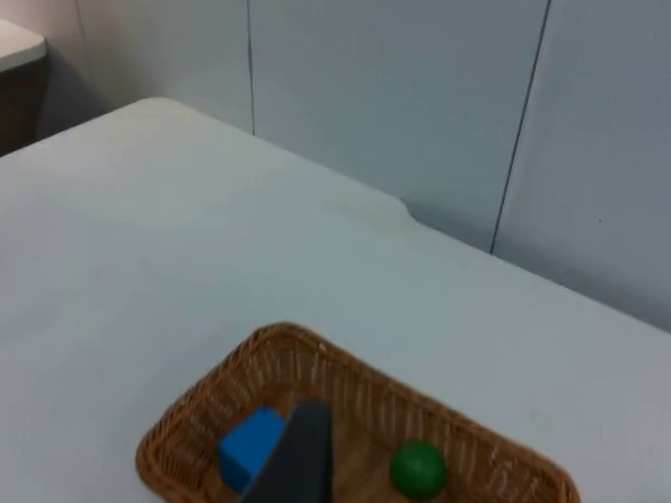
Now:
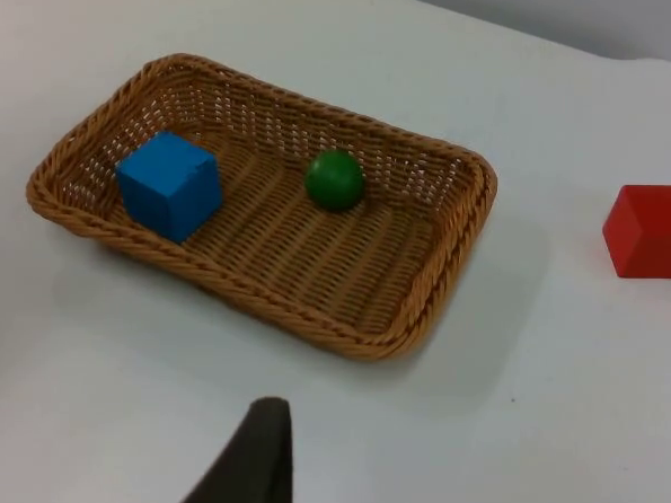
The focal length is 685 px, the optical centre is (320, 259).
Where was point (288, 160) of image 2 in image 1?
[374, 435]
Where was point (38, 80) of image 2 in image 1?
[157, 317]
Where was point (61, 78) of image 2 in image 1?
[177, 317]
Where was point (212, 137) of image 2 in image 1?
[305, 398]
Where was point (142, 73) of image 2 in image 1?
[251, 340]
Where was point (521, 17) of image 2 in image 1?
[609, 288]
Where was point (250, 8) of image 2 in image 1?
[351, 256]
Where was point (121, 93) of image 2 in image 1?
[230, 358]
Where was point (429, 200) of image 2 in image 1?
[510, 500]
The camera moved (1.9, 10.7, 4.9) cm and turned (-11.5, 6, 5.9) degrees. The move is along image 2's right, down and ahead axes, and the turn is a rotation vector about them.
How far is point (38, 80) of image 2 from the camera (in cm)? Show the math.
In image 1: (157, 317)
Lens distortion: small
With the camera's turn undone = (157, 317) rotated by (11.5, -6, -5.9) degrees = (79, 200)
Shift in y = 200 - 80 = 120 px
Pixels from centre = 200 - 259 = -59 px
Depth = (focal length * move down - pixels from centre * move ahead) / shift = (685 * 10.7 - (-59) * 4.9) / 120 = (7329.5 - (-289.1)) / 120 = 7618.6 / 120 = 63.5 cm
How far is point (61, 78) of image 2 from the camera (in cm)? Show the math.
In image 1: (177, 317)
Lens distortion: small
With the camera's turn undone = (177, 317) rotated by (11.5, -6, -5.9) degrees = (100, 197)
Shift in y = 197 - 78 = 119 px
Pixels from centre = 197 - 259 = -62 px
Depth = (focal length * move down - pixels from centre * move ahead) / shift = (685 * 10.7 - (-62) * 4.9) / 119 = (7329.5 - (-303.8)) / 119 = 7633.3 / 119 = 64.1 cm
